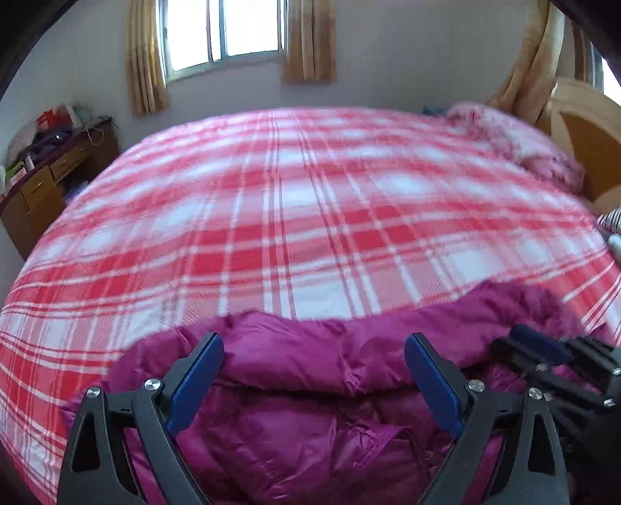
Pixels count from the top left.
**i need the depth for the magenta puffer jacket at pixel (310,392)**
~137 mm

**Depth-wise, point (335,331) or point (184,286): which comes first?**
point (335,331)

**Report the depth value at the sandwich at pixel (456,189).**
not visible

